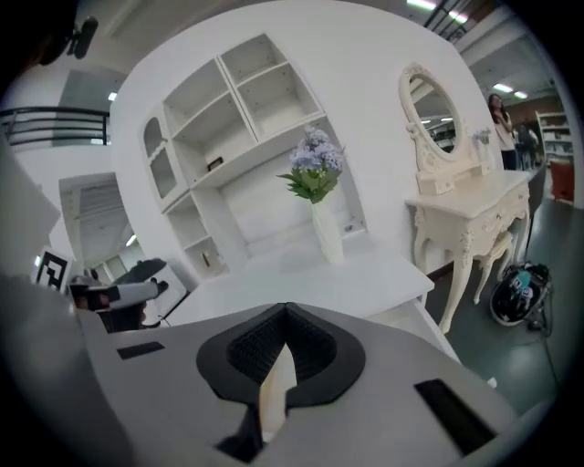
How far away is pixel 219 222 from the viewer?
0.717 m

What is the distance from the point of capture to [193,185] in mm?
567

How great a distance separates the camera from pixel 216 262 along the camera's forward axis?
792mm

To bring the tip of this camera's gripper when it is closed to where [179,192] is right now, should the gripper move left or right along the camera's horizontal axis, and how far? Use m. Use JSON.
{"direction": "left", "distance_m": 0.555}

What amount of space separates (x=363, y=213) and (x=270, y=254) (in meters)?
0.534

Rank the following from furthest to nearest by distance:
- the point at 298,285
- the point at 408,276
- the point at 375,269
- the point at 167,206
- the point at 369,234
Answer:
the point at 167,206, the point at 369,234, the point at 298,285, the point at 375,269, the point at 408,276

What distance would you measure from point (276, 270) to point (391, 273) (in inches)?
16.58

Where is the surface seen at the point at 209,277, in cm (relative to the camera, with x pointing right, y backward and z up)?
(-50.7, -76.8, -27.0)

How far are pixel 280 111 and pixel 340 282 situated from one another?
879 millimetres

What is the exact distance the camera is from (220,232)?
0.700 metres

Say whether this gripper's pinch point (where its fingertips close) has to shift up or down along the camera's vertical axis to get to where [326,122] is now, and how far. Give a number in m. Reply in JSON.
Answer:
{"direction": "up", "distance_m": 0.503}

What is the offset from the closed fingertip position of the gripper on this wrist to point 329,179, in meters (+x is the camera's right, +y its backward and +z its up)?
(0.103, -0.212, 0.189)

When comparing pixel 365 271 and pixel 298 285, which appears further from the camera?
pixel 298 285

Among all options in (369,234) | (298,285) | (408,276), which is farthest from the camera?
(369,234)

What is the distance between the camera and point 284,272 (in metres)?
0.533

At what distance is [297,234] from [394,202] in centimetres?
62.8

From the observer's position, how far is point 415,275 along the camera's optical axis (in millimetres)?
246

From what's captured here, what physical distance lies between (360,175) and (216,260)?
98.4cm

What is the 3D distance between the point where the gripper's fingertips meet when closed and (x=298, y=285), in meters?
0.330

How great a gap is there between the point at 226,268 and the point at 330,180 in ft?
2.514

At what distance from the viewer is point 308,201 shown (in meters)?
0.759

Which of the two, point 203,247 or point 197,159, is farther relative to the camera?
point 203,247

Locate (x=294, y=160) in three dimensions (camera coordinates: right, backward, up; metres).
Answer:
(0.008, -0.305, 0.177)

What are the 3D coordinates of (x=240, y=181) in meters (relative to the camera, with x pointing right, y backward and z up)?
(-0.301, -0.770, 0.315)

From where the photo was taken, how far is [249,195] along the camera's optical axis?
2.593 feet

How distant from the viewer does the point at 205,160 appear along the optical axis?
73.1cm

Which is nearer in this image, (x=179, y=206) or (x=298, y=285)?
(x=298, y=285)
